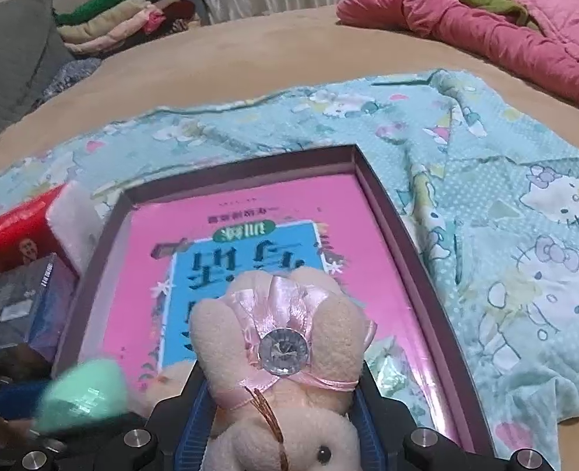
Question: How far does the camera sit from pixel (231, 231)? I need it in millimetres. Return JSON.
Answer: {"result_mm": 285}

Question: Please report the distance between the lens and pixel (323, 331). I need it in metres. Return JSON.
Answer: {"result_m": 0.102}

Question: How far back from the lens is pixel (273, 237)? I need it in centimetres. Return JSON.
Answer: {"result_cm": 27.3}

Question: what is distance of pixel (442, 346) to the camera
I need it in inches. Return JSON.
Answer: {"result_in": 6.7}

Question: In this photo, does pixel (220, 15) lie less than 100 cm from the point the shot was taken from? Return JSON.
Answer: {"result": false}

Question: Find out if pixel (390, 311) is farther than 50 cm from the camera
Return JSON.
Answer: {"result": false}

